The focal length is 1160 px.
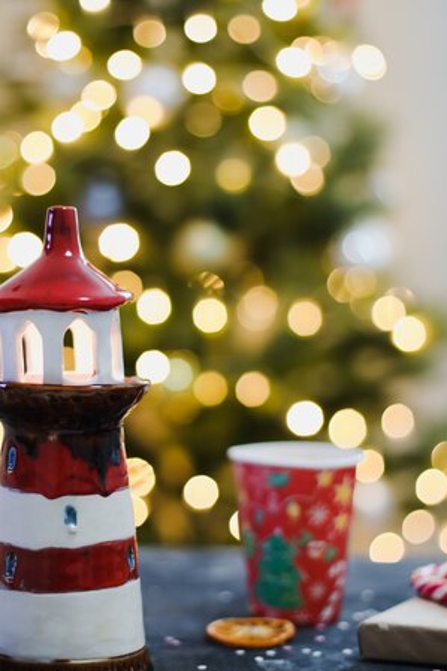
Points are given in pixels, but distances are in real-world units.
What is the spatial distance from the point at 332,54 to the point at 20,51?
642 mm

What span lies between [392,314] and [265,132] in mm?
422

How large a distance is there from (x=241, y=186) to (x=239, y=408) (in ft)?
1.36

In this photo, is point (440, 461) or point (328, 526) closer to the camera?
point (328, 526)

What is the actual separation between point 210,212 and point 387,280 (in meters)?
0.41

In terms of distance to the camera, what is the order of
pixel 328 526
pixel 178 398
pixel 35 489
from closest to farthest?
pixel 35 489 → pixel 328 526 → pixel 178 398

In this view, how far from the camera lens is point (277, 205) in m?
2.18

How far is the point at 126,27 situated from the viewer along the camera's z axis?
86.2 inches

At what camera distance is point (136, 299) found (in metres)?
2.11

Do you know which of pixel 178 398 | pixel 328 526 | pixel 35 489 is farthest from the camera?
pixel 178 398

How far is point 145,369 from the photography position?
6.74 ft

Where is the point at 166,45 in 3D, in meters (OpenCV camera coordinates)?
(-0.11, -0.56, 2.21)

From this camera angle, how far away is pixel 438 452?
2282mm

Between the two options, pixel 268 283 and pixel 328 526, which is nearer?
pixel 328 526

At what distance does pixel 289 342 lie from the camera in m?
2.12

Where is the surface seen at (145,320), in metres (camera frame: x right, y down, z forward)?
(-0.14, -0.03, 2.08)

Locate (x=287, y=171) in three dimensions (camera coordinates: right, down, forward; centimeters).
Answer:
(12, -31, 217)

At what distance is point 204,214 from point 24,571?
1502mm

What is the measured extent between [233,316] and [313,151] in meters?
0.37

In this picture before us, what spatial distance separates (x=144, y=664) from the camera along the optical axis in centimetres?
73

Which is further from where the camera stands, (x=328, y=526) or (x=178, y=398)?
(x=178, y=398)

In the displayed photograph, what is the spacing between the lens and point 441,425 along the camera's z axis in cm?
229

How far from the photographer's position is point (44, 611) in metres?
0.69
